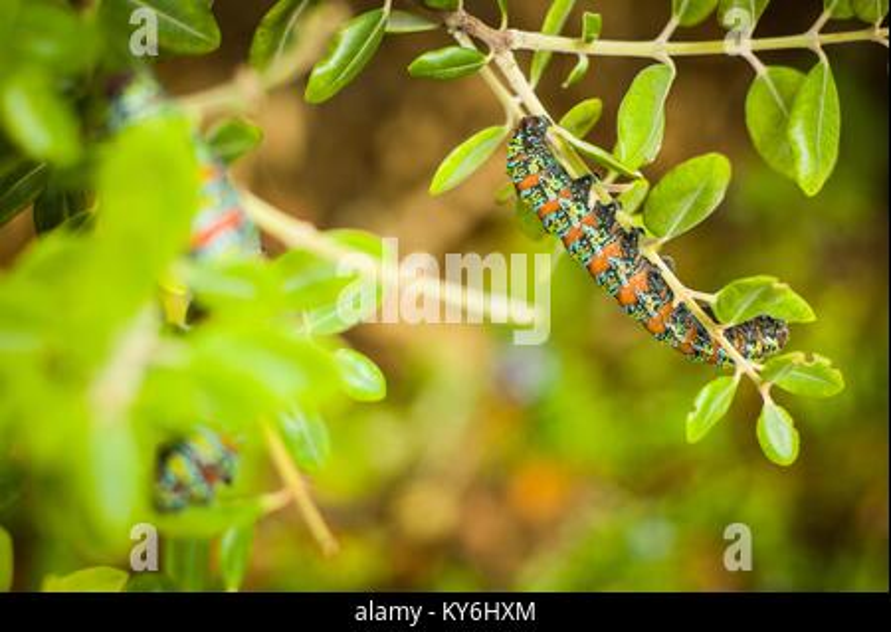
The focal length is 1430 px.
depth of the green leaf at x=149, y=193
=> 20.2 cm
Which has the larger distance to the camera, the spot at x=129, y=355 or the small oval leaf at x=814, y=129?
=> The small oval leaf at x=814, y=129
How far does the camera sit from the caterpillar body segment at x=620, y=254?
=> 31.8 cm
